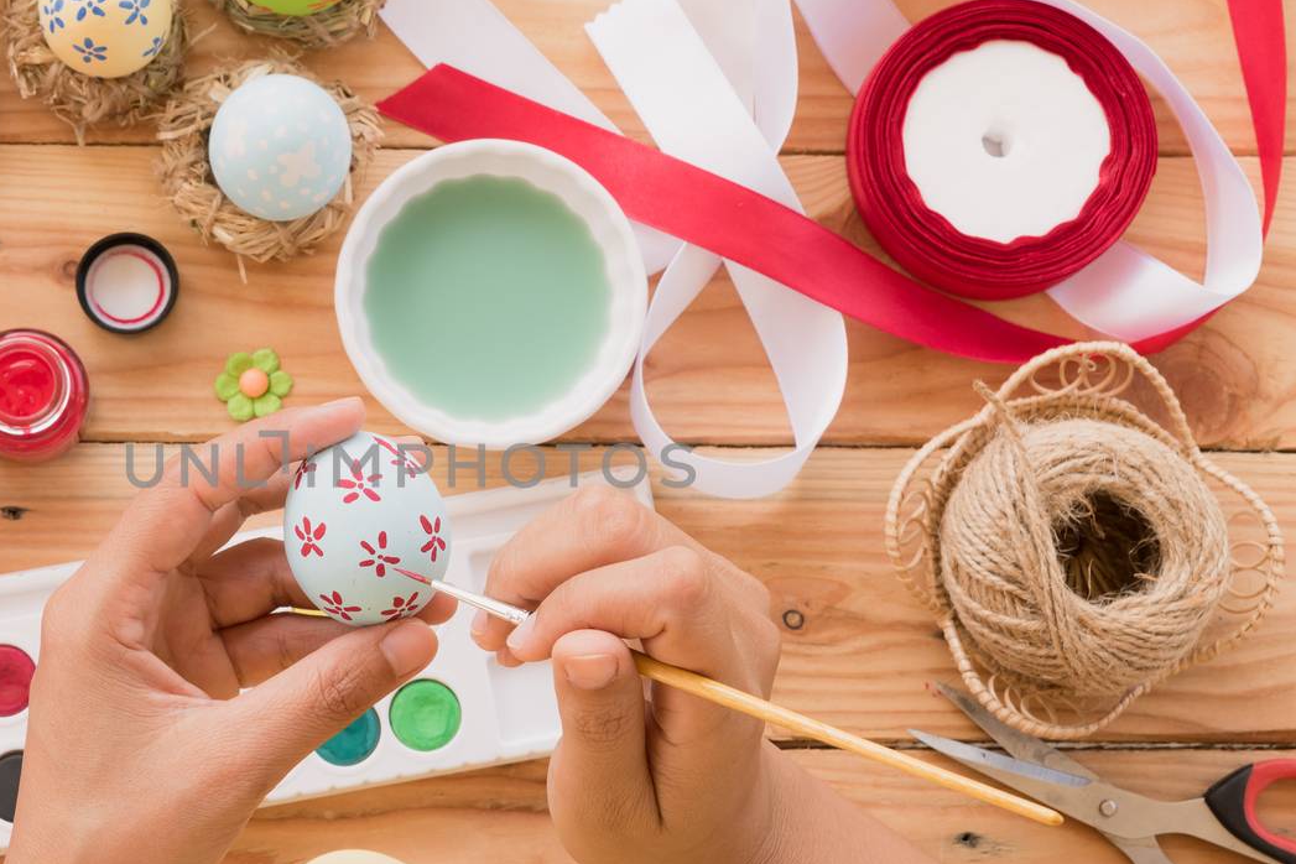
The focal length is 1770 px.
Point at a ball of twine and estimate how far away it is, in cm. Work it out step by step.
Pixel: (1078, 542)
Endpoints: (979, 385), (1177, 670)
Span in the image = sqrt((1177 - 979)**2 + (670 - 385)**2) = 347 px
True span ~ 10.8 cm
Depth = focal length * true span / span in the image = 1770 * 10.8 / 347 = 55.1 cm
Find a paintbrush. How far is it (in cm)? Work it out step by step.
Pixel: (773, 713)
Endpoints: (393, 571), (1058, 820)
Span in the image = sqrt((1058 - 393)**2 + (820 - 571)**2) = 710 px
True span ~ 16.6 cm
Depth = focal length * true span / span in the image = 1770 * 16.6 / 710 = 41.4 cm
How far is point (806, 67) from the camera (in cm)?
61.8
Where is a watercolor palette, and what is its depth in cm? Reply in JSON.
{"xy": [347, 760], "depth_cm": 57.9}
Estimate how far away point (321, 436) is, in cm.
48.2
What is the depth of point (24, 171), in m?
0.60
